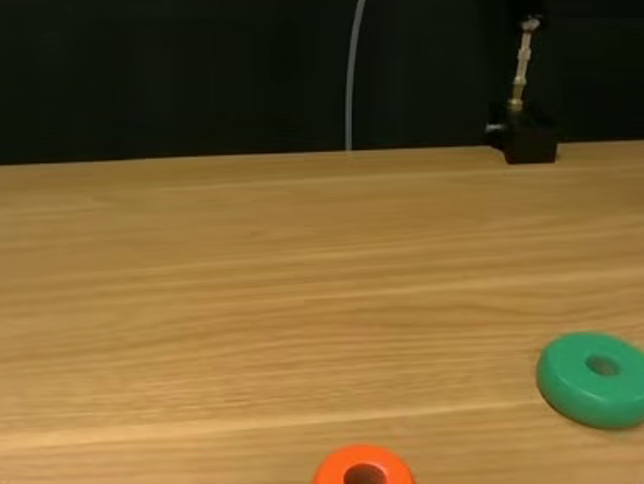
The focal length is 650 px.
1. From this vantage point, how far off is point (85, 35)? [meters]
Its depth is about 0.638 m.
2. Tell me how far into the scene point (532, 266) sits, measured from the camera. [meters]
0.438 m or so.
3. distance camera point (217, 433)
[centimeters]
Somewhere near 29.9 cm.
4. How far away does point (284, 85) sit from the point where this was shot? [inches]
The depth is 27.1 in.
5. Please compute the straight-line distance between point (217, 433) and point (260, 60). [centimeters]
I get 46.5 cm.
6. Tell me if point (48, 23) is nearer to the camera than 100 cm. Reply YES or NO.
YES
